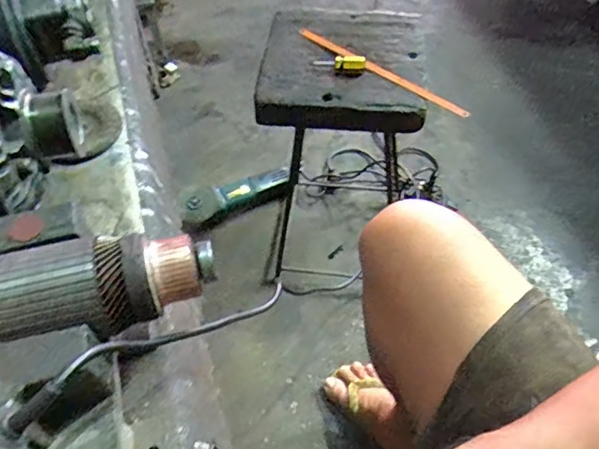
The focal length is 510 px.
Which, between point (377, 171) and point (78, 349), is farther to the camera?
point (377, 171)

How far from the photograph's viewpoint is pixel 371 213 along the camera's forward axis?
3.985ft

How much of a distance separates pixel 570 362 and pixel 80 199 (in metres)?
0.484

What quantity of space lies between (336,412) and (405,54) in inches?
25.12

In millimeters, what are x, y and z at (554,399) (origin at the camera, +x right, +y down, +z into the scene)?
(191, 131, 379)

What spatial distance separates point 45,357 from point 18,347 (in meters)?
0.021

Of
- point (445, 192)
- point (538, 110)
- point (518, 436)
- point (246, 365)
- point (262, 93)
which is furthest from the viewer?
point (538, 110)

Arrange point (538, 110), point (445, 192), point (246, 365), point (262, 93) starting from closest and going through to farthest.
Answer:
point (262, 93)
point (246, 365)
point (445, 192)
point (538, 110)

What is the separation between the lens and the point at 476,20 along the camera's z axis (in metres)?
1.511

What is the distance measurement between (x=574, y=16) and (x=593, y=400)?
1.031 m

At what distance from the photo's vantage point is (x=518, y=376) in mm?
431

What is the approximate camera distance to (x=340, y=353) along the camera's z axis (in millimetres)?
1013

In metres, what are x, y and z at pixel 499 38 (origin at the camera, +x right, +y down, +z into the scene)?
(0.586, -0.546, 1.480)

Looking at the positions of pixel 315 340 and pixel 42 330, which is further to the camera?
pixel 315 340

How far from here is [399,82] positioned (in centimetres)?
72.6

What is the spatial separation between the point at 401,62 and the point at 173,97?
3.048 ft

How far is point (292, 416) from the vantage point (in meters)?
0.937

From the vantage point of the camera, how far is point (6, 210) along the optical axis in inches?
16.55

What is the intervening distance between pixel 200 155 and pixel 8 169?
969 millimetres

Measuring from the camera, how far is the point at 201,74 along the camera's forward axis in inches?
58.88

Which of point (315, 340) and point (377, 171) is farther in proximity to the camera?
point (377, 171)

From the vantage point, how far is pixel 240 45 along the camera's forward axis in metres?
1.655

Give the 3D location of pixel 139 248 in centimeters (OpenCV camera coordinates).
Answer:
(-11.0, 1.7, 35.0)
